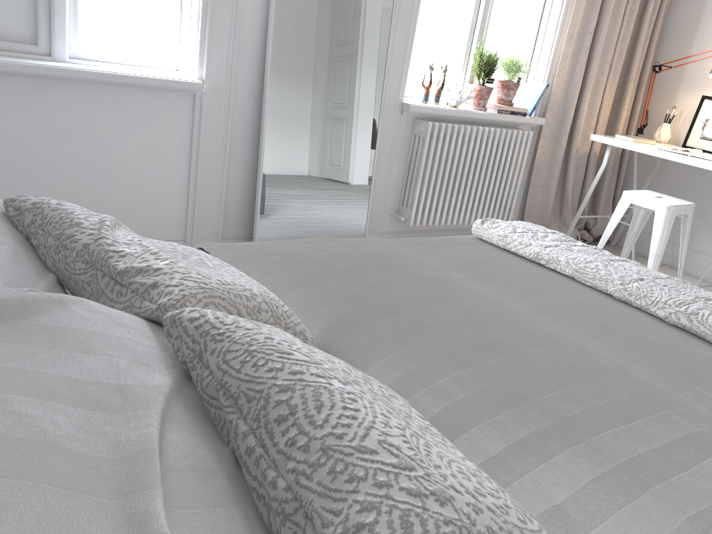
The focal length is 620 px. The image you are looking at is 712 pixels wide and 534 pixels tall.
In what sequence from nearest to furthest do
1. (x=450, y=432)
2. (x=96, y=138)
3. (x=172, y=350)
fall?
(x=172, y=350) < (x=450, y=432) < (x=96, y=138)

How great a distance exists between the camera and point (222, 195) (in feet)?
9.78

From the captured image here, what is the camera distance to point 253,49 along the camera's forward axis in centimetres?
283

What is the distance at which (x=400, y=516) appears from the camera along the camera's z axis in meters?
0.48

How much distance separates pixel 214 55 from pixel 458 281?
6.02ft

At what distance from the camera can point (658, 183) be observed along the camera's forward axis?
4.21 metres

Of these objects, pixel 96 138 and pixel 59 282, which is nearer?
pixel 59 282

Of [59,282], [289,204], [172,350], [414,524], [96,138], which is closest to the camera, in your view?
[414,524]

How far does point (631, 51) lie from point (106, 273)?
406 centimetres

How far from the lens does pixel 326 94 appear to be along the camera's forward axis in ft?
9.93

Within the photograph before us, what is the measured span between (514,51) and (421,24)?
0.65 metres

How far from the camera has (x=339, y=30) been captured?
296cm

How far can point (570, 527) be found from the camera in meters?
0.73

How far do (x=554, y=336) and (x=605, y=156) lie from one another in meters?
3.00

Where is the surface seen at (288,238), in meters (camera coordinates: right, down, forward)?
(-0.35, -0.13, 3.15)

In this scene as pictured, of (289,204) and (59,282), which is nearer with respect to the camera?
(59,282)

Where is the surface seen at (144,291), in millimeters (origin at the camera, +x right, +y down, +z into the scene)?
(-296, 37, 861)

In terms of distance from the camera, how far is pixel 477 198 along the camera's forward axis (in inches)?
148

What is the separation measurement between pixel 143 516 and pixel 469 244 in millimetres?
1565

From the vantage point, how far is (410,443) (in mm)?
577

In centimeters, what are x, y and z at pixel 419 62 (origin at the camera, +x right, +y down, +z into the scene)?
(36, -114, 348)

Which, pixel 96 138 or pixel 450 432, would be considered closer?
pixel 450 432

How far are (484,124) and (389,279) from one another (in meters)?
2.65
